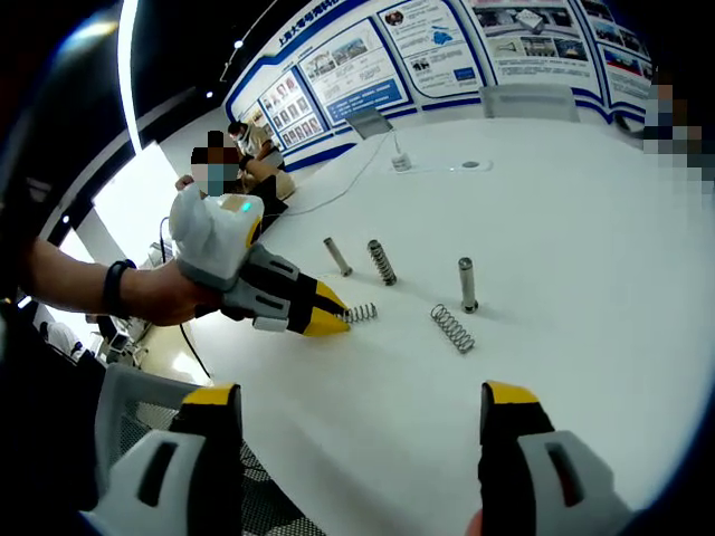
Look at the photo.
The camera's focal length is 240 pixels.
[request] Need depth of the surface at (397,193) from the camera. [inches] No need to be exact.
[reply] 17 inches
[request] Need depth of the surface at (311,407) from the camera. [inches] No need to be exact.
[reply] 8 inches
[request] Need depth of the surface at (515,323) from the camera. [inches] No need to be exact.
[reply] 7 inches
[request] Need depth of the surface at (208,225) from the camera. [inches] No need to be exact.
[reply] 5 inches
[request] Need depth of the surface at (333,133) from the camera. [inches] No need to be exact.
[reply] 102 inches
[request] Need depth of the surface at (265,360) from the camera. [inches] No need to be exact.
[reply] 10 inches
